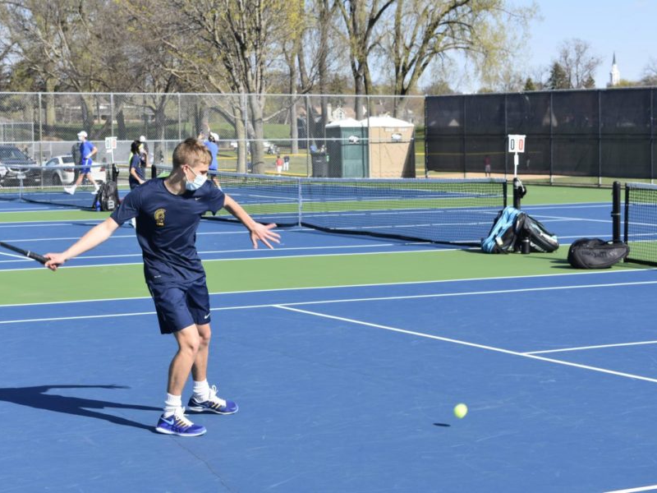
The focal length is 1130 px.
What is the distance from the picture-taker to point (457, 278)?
1465 cm

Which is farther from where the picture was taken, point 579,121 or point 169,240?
point 579,121

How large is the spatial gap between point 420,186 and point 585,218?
11.7 meters

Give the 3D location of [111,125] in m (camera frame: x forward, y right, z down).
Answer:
(36.01, -6.92, -3.86)

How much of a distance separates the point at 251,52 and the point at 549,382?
34.0m

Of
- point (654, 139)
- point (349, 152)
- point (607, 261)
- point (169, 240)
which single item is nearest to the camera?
point (169, 240)

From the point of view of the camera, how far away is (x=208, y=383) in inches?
321

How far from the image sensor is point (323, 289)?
13774 millimetres

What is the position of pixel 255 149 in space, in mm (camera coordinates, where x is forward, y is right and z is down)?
(38535, -2474, -3285)

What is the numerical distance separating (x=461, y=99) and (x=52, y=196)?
1560 centimetres

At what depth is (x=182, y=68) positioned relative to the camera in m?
46.8

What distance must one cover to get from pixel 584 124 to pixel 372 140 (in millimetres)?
8266

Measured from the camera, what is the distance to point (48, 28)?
52.5 m

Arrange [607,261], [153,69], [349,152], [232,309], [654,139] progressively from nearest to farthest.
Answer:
1. [232,309]
2. [607,261]
3. [654,139]
4. [349,152]
5. [153,69]

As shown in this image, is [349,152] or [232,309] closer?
[232,309]

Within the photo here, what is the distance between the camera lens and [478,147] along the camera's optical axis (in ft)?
133

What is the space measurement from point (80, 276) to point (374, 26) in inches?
1526

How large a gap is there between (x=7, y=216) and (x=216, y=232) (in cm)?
696

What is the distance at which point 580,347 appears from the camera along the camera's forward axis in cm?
978

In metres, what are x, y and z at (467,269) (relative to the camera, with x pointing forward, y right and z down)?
(15.54, 1.91, 0.32)

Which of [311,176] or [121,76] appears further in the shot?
[121,76]

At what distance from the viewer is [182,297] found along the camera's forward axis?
704 centimetres

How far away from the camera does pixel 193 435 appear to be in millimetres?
6936
